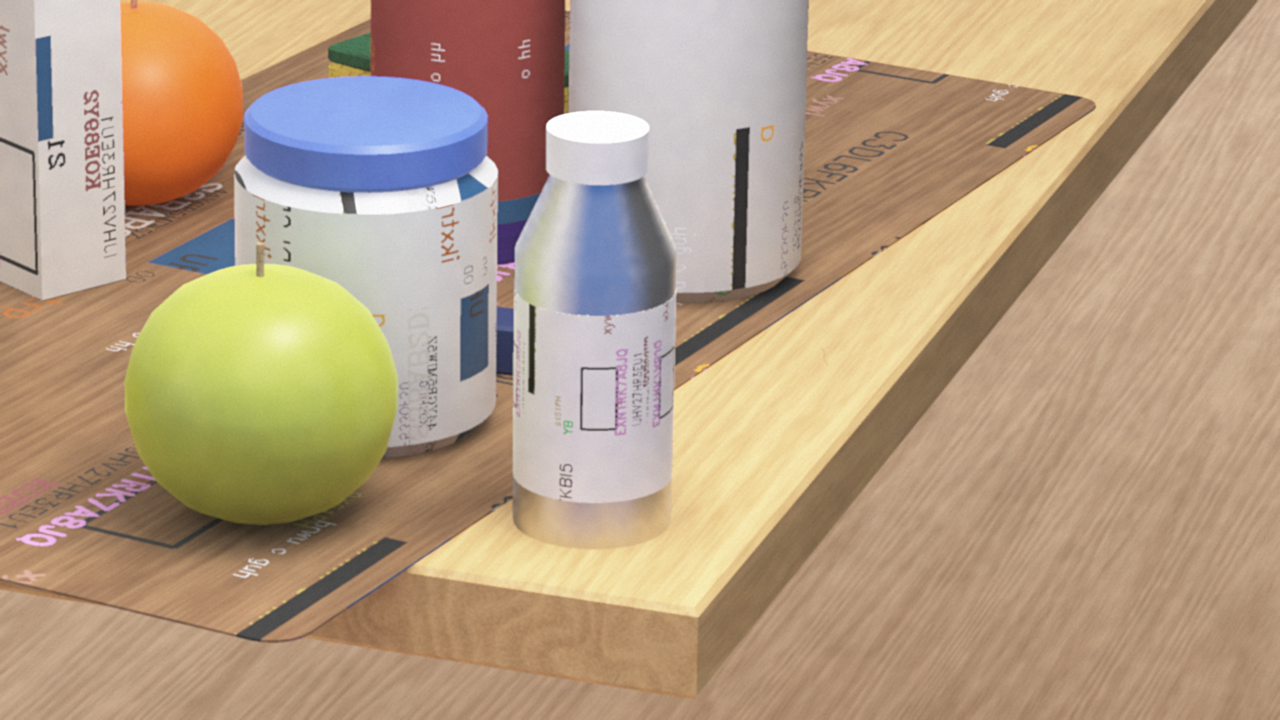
* **the jar at pixel 386,229 distance from lens:** 4.8 feet
* **the spot at pixel 706,84 camera depth:** 5.3 feet
* **nearer the camera, the spot at pixel 680,301 or the spot at pixel 645,155:** The spot at pixel 645,155
* **nearer item, the spot at pixel 1219,279 vs the spot at pixel 239,355:** The spot at pixel 239,355
* **measured depth of the bottle at pixel 594,343:** 4.6 feet
* **straight-line distance the spot at pixel 706,84 to the bottle at pixel 594,343:** 0.7 feet
* **lens-to-spot at pixel 376,383 distance:** 4.7 feet
